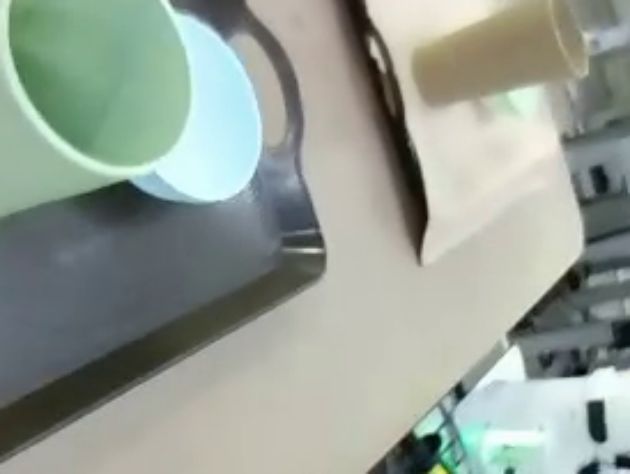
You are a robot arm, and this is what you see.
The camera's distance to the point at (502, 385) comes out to 1.142m.
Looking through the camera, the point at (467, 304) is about 0.827m away.
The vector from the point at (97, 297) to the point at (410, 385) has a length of 0.340m.
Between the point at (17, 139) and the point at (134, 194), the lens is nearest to the point at (17, 139).
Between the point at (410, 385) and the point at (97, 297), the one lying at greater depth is the point at (410, 385).
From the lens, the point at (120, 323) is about 0.466m away.
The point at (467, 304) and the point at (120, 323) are 0.447m apart.
